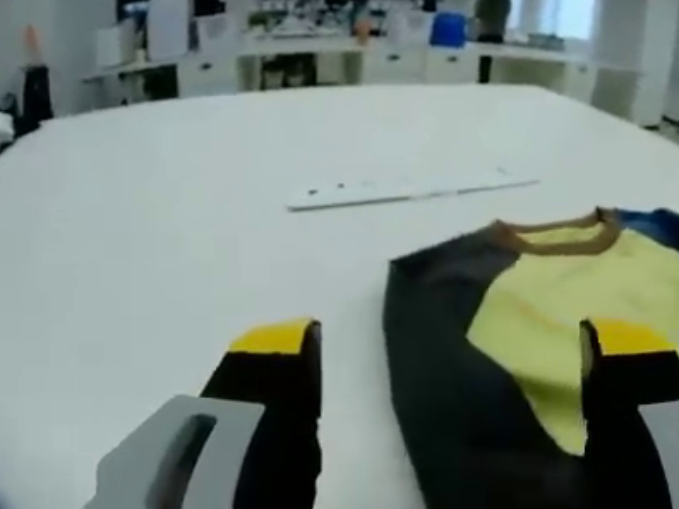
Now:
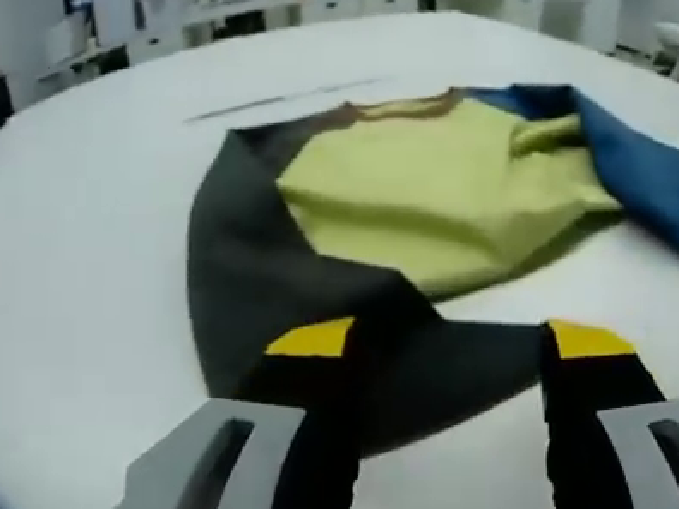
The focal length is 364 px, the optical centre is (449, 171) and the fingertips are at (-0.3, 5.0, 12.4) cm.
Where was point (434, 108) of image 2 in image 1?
[597, 240]
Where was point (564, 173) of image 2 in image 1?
out of view
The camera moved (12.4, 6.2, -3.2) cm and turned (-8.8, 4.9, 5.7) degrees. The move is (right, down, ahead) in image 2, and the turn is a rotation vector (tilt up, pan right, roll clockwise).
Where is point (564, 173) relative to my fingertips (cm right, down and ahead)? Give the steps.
In image 1: out of view, so can't triangulate
Depth ≈ 25.3 cm
Right of the camera ≈ 8.3 cm
Down from the camera ≈ 0.2 cm
From the fingertips = (right, down, depth) - fingertips = (8.3, 0.2, 25.3) - (-0.3, 5.0, 12.4) = (8.6, -4.8, 12.9) cm
Between the fingers? no
